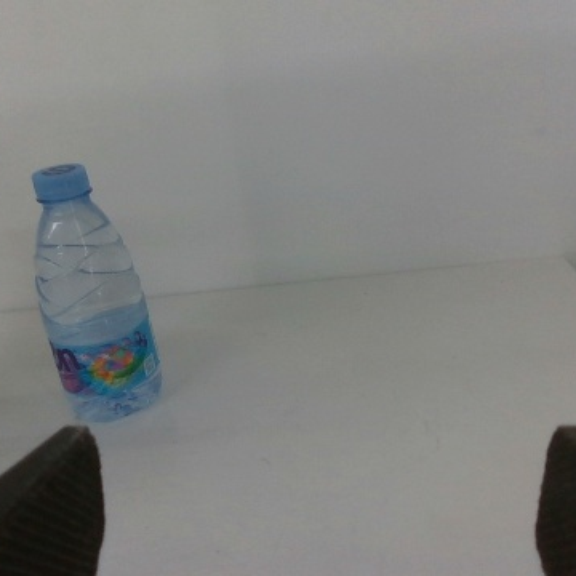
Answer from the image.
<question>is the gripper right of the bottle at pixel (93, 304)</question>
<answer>yes</answer>
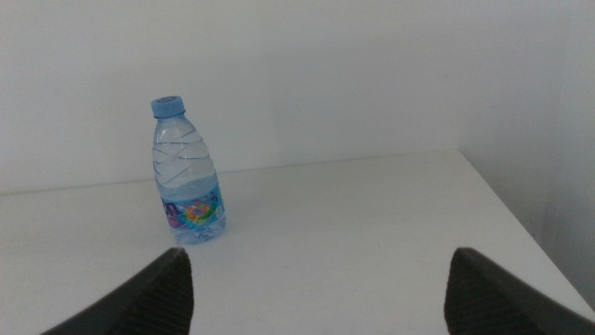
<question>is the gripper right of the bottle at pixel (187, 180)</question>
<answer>yes</answer>
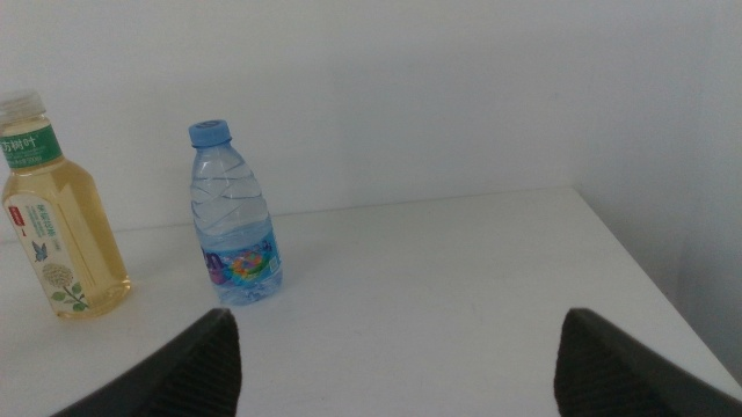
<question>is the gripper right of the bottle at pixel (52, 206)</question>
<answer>yes</answer>
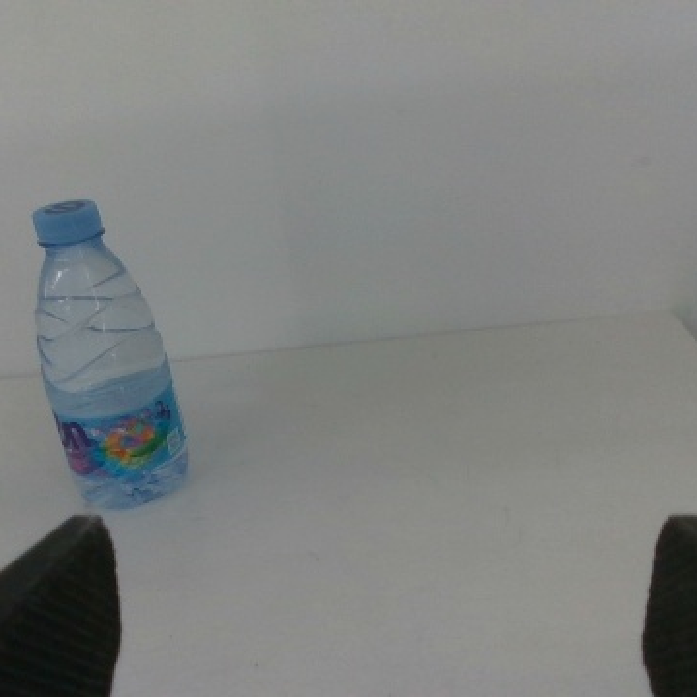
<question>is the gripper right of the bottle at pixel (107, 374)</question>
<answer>yes</answer>
